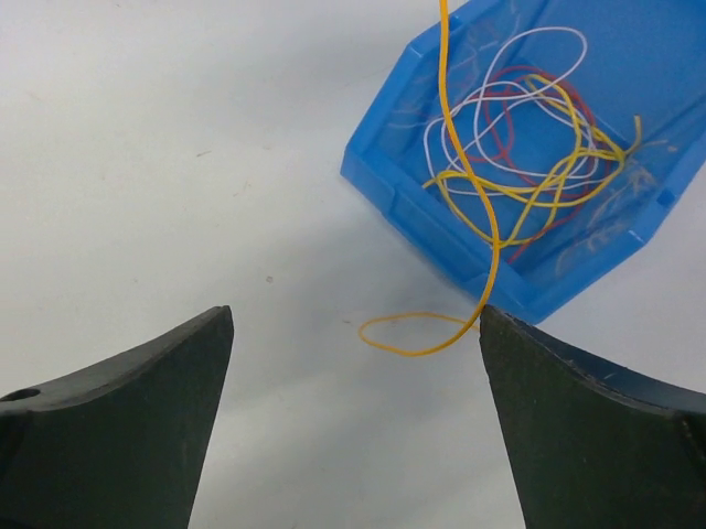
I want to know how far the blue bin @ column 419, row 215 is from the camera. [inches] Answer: 10.1
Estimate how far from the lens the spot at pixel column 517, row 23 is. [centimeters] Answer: 30.5
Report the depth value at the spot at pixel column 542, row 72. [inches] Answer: 14.5
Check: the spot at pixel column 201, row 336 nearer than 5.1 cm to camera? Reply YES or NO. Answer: NO
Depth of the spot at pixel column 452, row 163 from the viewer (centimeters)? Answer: 31.7
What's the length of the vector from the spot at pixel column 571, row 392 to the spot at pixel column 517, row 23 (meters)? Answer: 0.305
